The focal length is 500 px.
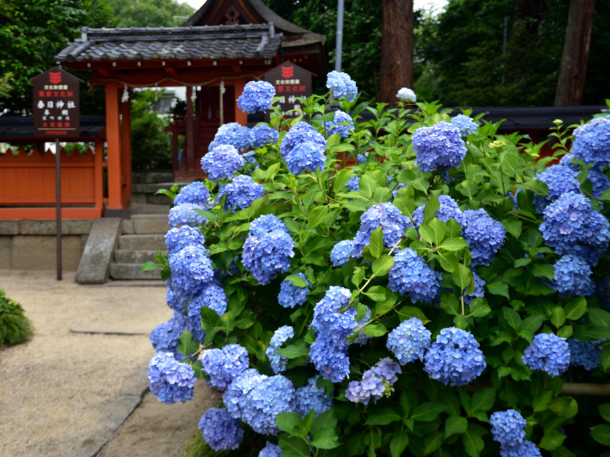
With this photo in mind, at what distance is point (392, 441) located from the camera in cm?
150

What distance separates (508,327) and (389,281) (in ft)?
1.34

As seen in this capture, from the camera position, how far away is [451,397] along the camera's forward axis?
1535mm

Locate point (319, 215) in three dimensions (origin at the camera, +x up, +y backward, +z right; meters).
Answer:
(0.05, -1.71, 0.05)

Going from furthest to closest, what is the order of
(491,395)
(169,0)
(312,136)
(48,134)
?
(169,0)
(48,134)
(312,136)
(491,395)

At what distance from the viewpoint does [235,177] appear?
1.96m

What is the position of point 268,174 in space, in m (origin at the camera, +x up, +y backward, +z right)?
(0.21, -1.95, -0.14)

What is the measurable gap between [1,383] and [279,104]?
4.90m

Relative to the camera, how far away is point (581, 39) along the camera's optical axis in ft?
34.0

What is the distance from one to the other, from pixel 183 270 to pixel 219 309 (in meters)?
0.19

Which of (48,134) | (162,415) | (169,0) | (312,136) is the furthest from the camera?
(169,0)

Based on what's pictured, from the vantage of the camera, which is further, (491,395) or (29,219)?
(29,219)

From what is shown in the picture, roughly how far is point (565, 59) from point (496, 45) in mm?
4507

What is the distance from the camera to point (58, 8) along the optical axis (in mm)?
10794

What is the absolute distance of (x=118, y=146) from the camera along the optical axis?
26.9ft

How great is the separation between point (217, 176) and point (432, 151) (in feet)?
2.80

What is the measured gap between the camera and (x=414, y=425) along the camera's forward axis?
5.11ft

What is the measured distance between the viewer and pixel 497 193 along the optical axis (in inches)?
70.4

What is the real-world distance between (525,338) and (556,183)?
53 cm

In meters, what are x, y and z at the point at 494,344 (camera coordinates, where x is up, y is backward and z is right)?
(-0.35, -1.50, 0.57)

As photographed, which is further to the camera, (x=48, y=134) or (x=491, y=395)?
(x=48, y=134)

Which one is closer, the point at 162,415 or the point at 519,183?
the point at 519,183

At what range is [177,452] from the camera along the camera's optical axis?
244 cm
